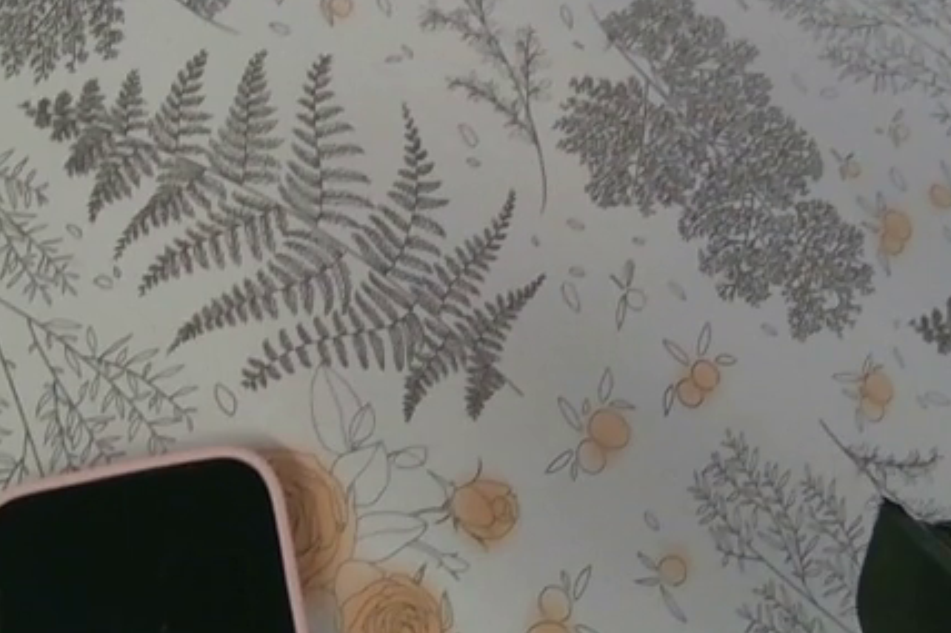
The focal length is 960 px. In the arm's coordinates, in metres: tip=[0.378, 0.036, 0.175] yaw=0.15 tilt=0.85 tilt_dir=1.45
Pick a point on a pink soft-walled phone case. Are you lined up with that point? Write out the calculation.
Pink soft-walled phone case: at (192, 454)
Where the gripper would land if lowered straight down: (279, 600)
Gap right in the picture: about -0.024 m
Gap up in the picture: about 0.035 m
Picture right, in the arm's axes = (cos(yaw), sin(yaw)) = (cos(0.15), sin(0.15)) = (0.989, 0.149)
Picture up, in the arm's axes = (-sin(yaw), cos(yaw)) = (-0.149, 0.989)
Move = gap right * picture right + gap up * picture up = -0.024 * (0.989, 0.149) + 0.035 * (-0.149, 0.989) = (-0.029, 0.031) m
New position = tip + move = (0.378, 0.036) + (-0.029, 0.031) = (0.349, 0.067) m
Distance to move = sqrt((-0.029)^2 + 0.031^2) = 0.042 m
Lined up (within 0.02 m)? 0.042 >= 0.02, so no
